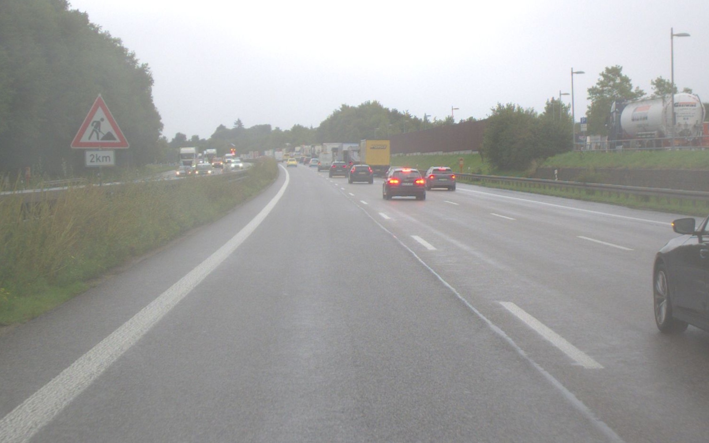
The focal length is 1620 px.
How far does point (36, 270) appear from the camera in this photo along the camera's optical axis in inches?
753

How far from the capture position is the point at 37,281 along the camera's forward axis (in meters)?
18.3

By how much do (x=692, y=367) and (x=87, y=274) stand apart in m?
10.1

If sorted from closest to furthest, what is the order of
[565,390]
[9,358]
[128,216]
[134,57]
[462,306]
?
[565,390] < [9,358] < [462,306] < [128,216] < [134,57]

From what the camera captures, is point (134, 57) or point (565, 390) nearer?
point (565, 390)

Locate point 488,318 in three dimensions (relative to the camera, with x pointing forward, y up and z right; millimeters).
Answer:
(16539, -981, 1361)

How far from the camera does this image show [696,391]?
11243 millimetres

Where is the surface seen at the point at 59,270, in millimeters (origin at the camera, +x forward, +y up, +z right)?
(19965, -598, -3635)

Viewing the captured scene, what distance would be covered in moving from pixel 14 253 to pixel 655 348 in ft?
27.6

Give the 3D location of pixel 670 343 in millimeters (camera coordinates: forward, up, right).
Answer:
(14054, -1042, 2733)

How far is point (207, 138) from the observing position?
32.2 m

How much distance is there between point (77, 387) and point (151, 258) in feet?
51.5

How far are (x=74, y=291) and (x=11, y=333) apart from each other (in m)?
4.53

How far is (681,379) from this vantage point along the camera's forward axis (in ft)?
38.3

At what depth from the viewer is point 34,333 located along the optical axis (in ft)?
48.0

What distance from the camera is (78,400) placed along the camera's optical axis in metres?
10.5

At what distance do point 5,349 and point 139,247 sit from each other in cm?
1257

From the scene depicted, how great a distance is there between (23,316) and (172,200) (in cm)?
1869

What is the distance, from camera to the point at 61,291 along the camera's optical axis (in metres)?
19.1

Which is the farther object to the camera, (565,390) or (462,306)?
(462,306)

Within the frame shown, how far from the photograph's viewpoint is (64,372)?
11.9 meters

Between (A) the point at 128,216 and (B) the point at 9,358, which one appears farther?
(A) the point at 128,216

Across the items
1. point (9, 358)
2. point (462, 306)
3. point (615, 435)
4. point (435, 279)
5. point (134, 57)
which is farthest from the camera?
point (134, 57)
